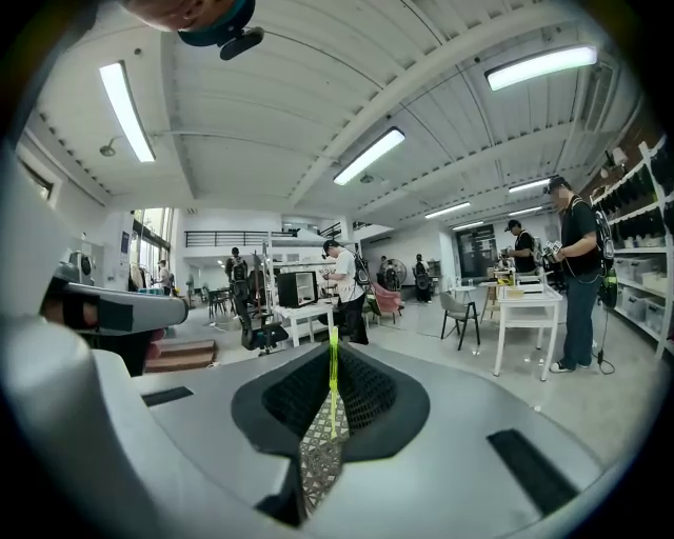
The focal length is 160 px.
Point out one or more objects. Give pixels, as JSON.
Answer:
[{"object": "star stick", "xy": [333, 384]}]

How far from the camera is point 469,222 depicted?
4.42 m

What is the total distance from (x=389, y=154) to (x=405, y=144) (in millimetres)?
288

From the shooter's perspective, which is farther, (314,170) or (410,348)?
(314,170)

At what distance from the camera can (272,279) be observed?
7.654ft

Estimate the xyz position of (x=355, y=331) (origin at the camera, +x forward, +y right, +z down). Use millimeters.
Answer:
(1963, 234, 844)

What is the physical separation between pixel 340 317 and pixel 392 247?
3632mm

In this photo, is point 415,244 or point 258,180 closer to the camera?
point 258,180

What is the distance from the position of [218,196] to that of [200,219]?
5444 millimetres

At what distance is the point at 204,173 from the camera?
1806 mm

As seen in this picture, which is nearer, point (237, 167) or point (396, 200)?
point (237, 167)

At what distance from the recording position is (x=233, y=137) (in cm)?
136.1

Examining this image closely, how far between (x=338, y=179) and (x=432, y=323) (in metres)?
2.94

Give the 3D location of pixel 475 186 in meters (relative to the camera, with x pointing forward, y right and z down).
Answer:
(2.748, 3.187, -1.829)

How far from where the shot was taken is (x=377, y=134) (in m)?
1.64

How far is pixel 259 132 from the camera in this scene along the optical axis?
141.0cm

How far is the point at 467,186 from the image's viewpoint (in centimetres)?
280.1

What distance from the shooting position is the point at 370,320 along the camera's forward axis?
334.1 centimetres
